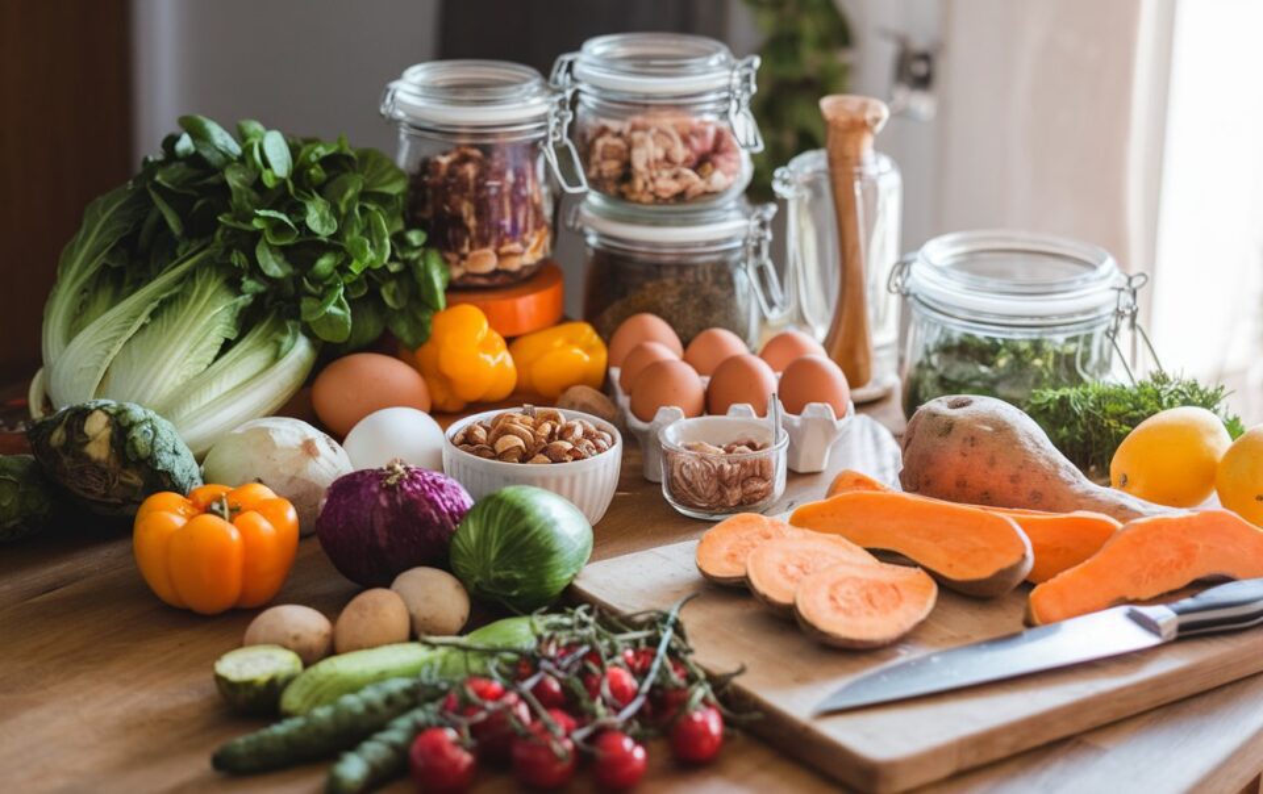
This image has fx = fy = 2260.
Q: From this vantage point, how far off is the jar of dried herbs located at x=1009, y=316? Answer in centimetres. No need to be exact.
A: Roughly 147 centimetres.
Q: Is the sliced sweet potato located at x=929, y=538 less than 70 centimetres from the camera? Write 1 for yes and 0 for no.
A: 0
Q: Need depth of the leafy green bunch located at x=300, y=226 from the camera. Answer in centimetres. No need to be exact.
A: 147 centimetres, roughly.
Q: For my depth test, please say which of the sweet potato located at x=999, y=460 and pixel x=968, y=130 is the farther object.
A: Pixel x=968, y=130 is further.
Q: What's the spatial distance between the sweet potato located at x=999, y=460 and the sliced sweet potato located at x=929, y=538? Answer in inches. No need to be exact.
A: Best guess: 4 inches.
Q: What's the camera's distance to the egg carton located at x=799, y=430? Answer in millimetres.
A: I'd estimate 1439 millimetres.
